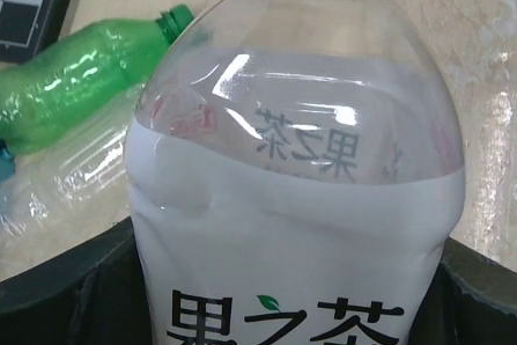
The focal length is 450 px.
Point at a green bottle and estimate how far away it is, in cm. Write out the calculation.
Position in the image: (34, 100)
Edges: (70, 36), (104, 103)
Size in the image = √((104 - 70)² + (103 - 36)²) = 75 px
Physical size ≈ 5.3 cm
Depth = focal length · physical size / size in the image = 450 · 5.3 / 75 = 31.8 cm
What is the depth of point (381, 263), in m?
0.082
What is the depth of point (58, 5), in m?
0.369
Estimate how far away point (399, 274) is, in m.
0.083
